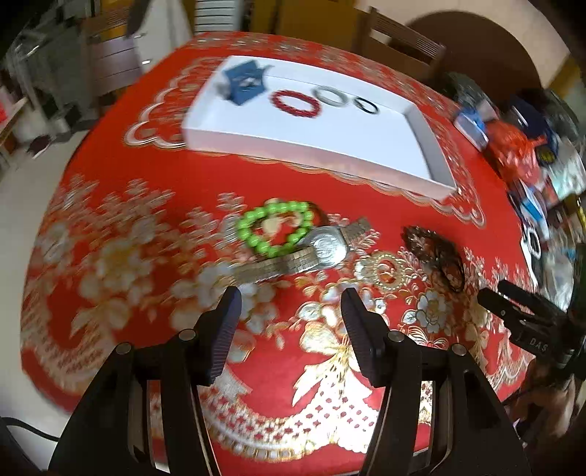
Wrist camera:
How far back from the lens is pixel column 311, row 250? About 170 millimetres.
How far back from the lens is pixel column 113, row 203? About 174 millimetres.
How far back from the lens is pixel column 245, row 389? About 142 millimetres.
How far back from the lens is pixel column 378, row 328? About 83 millimetres.
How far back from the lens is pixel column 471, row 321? About 204 millimetres.
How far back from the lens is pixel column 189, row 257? About 173 millimetres.
